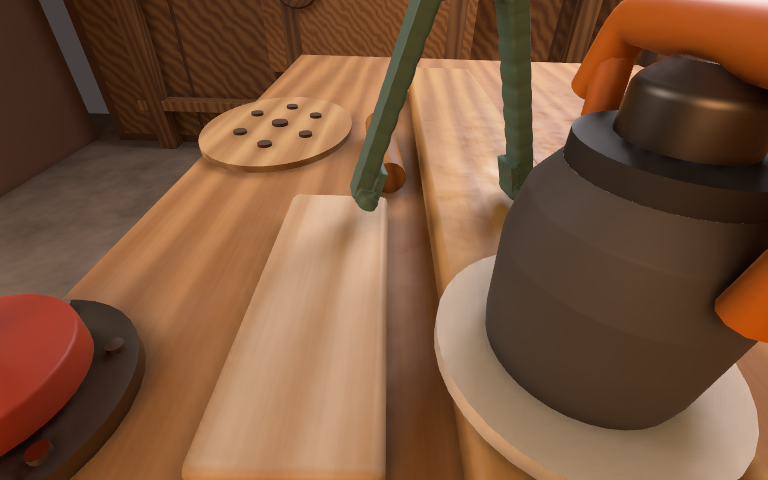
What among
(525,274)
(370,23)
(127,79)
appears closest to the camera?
(525,274)

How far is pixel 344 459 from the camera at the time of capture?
0.659 feet

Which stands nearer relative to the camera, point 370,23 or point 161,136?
point 370,23

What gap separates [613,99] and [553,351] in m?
0.148

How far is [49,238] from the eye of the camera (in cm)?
166.4

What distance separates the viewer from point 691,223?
0.455ft

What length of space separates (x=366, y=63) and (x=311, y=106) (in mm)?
475

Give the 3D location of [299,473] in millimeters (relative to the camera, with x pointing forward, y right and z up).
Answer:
(196, -44, -122)

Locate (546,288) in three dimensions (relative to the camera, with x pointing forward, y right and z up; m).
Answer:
(0.173, 0.075, -0.022)

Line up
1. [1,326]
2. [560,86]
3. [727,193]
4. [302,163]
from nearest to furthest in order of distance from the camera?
1. [727,193]
2. [1,326]
3. [302,163]
4. [560,86]

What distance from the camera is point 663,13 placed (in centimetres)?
16.1

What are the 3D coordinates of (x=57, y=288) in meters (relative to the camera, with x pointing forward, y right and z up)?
(1.417, -1.240, -0.184)

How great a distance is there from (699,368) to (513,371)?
85mm

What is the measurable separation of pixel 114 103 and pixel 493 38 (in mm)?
2420

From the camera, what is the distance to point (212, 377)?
0.269m

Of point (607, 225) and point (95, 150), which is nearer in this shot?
point (607, 225)

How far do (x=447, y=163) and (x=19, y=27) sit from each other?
9.011 ft

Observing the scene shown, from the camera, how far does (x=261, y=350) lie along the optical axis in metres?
0.255

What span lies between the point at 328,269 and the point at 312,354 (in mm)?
88

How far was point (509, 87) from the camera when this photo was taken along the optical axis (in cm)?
33.4

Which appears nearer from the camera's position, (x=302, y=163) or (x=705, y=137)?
(x=705, y=137)

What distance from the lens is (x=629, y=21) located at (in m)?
0.183

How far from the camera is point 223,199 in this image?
1.537 feet
